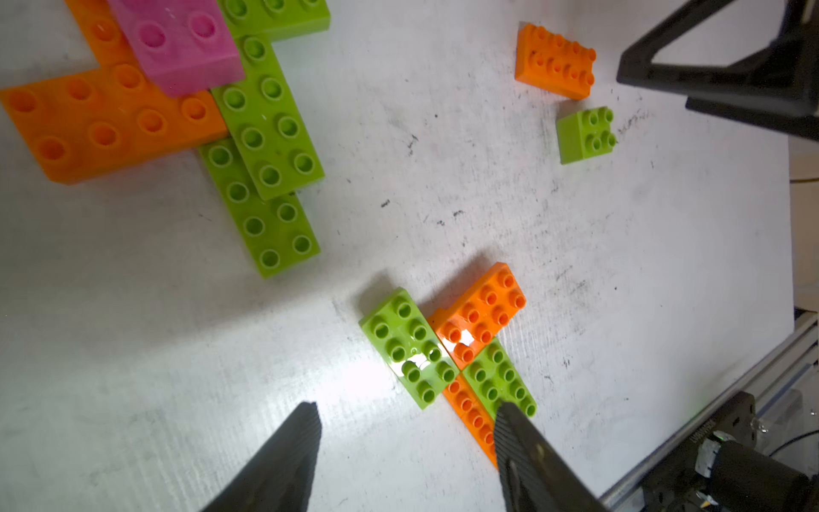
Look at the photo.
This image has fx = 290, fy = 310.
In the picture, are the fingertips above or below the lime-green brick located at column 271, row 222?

Below.

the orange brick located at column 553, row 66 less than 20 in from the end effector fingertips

Yes.

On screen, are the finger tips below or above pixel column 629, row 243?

Below.

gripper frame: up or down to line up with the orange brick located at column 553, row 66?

Up.

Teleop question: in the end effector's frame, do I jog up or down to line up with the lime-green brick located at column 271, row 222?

Up.

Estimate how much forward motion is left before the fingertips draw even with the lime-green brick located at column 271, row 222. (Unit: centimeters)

Approx. 6.9 cm.

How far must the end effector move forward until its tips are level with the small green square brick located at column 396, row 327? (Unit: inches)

Approx. 2.5 in.

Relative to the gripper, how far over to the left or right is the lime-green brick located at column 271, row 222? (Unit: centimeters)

Left 6.7 cm.

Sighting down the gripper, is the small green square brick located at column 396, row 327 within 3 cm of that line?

Yes.

